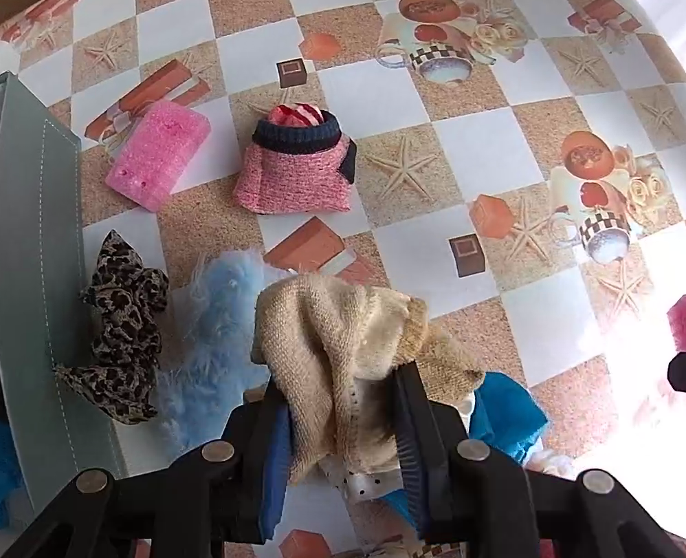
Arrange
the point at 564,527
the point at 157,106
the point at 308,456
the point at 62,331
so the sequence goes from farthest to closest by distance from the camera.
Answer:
1. the point at 157,106
2. the point at 62,331
3. the point at 308,456
4. the point at 564,527

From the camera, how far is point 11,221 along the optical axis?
0.555 feet

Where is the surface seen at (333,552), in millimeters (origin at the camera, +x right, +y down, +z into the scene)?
(-6, 171, 225)

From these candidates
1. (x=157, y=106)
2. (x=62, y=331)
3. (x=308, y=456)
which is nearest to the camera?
(x=308, y=456)

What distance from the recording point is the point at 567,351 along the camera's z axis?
0.248 meters

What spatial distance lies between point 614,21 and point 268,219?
1.266 feet

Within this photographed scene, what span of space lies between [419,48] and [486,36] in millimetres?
62

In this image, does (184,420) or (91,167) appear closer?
(184,420)

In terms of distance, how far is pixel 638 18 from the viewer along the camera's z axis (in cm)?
30.0

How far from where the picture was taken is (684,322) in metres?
0.154

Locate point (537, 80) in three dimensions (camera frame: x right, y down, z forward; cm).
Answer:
(15.3, -15.5, 28.1)

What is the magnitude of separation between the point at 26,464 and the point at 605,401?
13.43 inches

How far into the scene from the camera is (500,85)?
279 millimetres

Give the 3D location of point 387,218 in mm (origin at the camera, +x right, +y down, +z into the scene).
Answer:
(28, -37, 260)

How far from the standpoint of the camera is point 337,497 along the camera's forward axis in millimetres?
231

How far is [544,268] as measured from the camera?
0.257 m

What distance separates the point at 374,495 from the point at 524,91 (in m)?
0.294

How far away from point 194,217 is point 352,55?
6.38 inches

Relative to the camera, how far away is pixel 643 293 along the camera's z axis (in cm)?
25.6

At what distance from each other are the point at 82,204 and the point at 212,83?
5.03 inches

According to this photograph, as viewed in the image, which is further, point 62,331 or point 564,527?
point 62,331

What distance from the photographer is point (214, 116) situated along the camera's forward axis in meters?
0.268

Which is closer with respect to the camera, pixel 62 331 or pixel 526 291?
pixel 62 331
